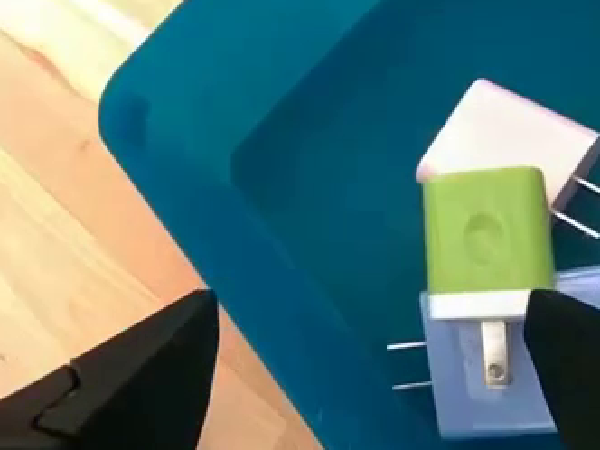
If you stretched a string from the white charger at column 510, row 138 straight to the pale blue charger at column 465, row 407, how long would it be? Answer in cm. approx. 8.4 cm
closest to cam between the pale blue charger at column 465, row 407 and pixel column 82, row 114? the pale blue charger at column 465, row 407
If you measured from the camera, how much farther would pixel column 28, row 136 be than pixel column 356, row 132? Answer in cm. approx. 7.4 cm
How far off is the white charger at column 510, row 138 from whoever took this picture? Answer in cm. approx. 18.0 cm
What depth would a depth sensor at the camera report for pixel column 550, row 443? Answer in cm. approx. 18.6 cm
